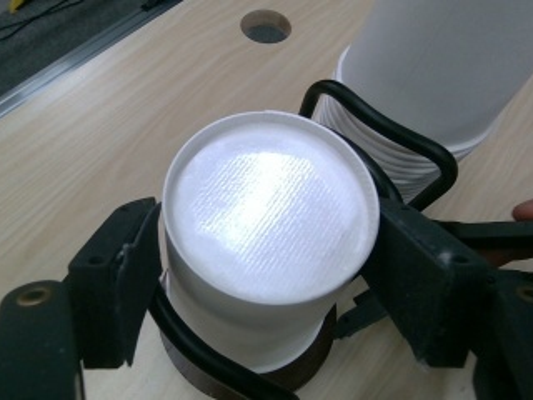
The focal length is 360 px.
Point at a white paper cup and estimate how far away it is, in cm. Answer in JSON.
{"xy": [272, 199], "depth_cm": 8.5}
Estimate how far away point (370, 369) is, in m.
0.213
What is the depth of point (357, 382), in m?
0.210
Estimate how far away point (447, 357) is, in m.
0.071
